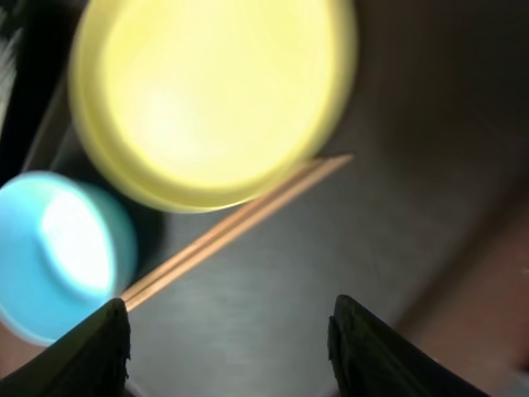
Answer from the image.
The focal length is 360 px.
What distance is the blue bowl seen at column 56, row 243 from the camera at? 11.7 inches
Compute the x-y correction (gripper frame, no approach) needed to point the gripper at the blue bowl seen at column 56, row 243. left 5.5 inches; down 3.5 inches
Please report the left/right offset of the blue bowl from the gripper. left 5.5 inches
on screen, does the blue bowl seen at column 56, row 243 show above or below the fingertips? above
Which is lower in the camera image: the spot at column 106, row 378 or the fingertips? the spot at column 106, row 378
